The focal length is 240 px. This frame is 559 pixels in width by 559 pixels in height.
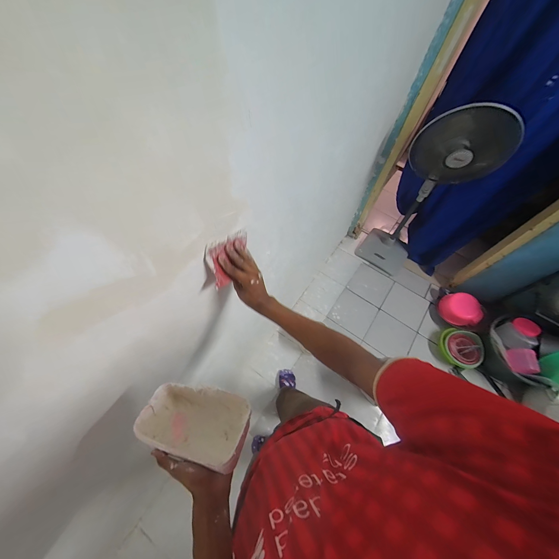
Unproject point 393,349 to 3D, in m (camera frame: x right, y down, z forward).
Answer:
(0.782, 0.480, 1.659)

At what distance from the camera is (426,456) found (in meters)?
0.230

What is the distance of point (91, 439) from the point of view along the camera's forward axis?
108.9 cm

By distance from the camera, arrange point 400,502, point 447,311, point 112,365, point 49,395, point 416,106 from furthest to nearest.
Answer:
1. point 447,311
2. point 416,106
3. point 112,365
4. point 49,395
5. point 400,502

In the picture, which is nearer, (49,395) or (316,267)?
(49,395)

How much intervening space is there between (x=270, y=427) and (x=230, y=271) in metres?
1.216

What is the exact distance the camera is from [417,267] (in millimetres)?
1913

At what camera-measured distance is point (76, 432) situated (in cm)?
43.4

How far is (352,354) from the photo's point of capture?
48.8cm

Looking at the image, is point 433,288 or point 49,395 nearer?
point 49,395

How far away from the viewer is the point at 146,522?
115.5 cm

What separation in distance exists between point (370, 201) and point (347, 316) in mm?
860

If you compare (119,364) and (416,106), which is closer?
(119,364)

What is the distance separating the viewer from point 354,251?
2047 millimetres

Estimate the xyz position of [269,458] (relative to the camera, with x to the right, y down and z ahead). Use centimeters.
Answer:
(-1.9, 35.2, 47.6)

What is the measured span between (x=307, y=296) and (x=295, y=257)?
364 mm

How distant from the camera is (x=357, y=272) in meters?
1.938

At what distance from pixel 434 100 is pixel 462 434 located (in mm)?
1587

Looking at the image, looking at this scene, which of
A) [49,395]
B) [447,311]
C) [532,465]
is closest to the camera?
[532,465]

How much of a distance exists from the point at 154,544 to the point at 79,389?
51.50 inches

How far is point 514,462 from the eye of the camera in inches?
7.17

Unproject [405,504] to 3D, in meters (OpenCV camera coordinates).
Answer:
(0.105, 0.187, 0.202)

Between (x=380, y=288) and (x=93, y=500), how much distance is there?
6.624 ft
